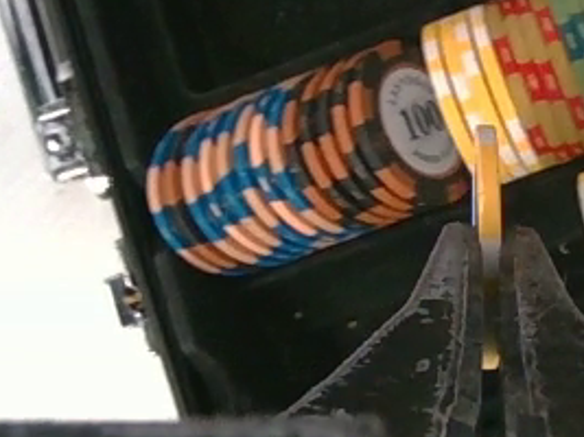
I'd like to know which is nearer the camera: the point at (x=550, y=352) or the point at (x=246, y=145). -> the point at (x=550, y=352)
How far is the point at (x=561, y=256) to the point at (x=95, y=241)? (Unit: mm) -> 130 millimeters
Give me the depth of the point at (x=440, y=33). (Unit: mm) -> 198 millimeters
